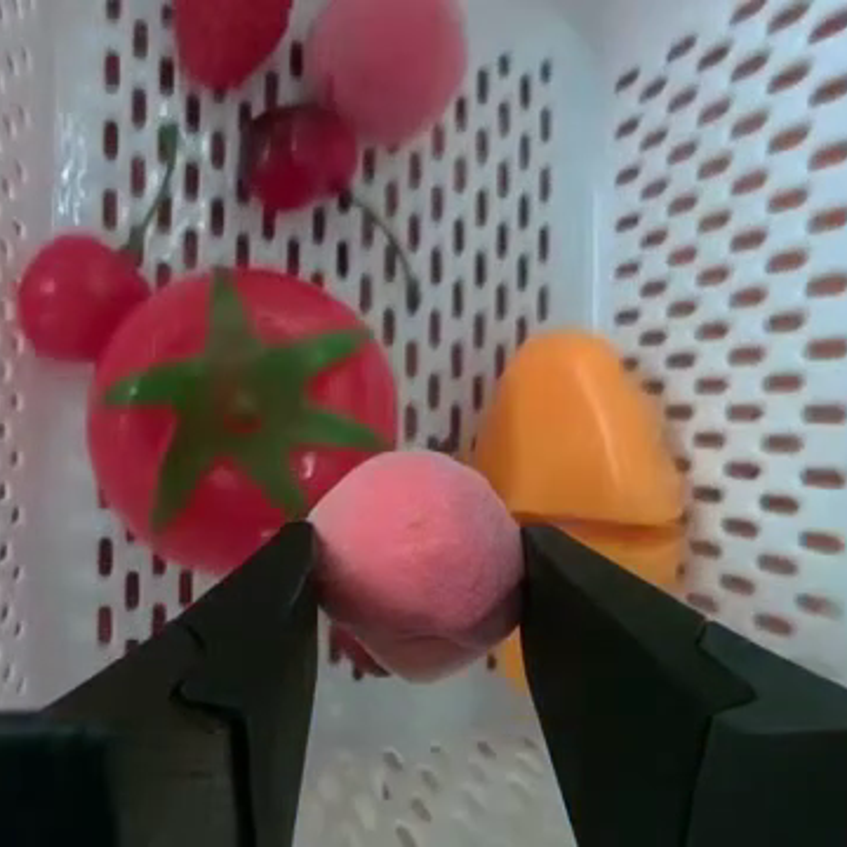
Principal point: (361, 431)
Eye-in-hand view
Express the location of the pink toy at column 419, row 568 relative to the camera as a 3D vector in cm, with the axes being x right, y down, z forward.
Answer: 0.8, 1.8, 10.0
